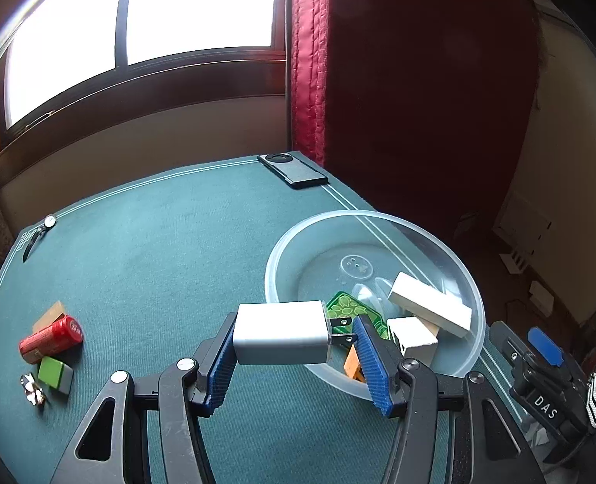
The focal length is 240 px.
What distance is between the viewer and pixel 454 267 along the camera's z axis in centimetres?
23.8

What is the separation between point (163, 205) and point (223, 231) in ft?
0.444

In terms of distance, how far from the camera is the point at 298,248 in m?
0.251

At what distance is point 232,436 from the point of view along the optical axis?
0.123 metres

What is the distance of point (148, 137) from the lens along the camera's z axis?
49.6cm

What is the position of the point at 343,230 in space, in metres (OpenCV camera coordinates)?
(0.057, -0.015, 0.293)

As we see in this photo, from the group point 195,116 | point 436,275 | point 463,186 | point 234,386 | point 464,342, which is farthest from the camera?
point 463,186

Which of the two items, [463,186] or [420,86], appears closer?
[420,86]

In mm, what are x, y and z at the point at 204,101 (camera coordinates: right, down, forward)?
(-242, -372, 516)

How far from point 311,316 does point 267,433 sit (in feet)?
0.354

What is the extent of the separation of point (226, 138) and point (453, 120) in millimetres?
687

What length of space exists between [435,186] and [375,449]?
78.4 centimetres

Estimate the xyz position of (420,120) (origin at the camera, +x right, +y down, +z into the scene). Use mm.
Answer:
(316, -321, 504)

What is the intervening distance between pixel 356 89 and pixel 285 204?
11.43 inches

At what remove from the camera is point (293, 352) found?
97mm

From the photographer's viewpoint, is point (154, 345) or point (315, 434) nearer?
point (315, 434)

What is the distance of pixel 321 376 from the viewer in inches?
5.45

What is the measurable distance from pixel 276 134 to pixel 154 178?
1.244 ft

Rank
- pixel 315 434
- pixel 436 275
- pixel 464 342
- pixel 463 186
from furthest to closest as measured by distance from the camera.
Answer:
pixel 463 186 → pixel 436 275 → pixel 464 342 → pixel 315 434

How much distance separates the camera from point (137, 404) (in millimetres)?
54

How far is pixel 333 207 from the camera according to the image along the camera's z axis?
36.1cm

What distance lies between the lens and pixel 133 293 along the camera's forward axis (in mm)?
207
